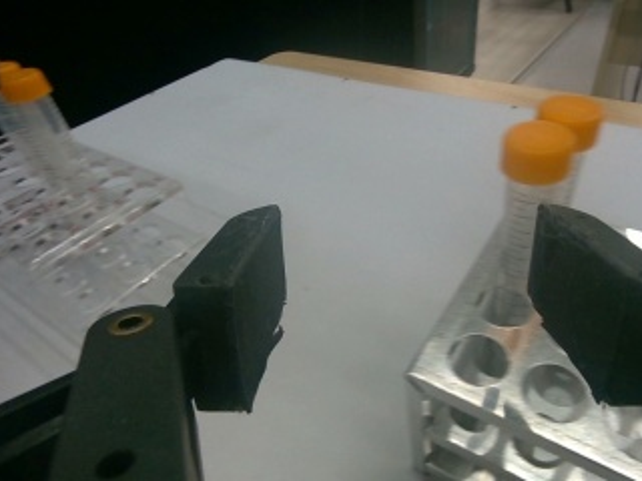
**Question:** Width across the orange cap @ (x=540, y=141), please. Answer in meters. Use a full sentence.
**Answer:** Measured across, the orange cap @ (x=540, y=141) comes to 0.019 meters.

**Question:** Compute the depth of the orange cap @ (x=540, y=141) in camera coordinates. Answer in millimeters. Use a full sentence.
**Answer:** The orange cap @ (x=540, y=141) appears at a camera distance of 126 millimeters.

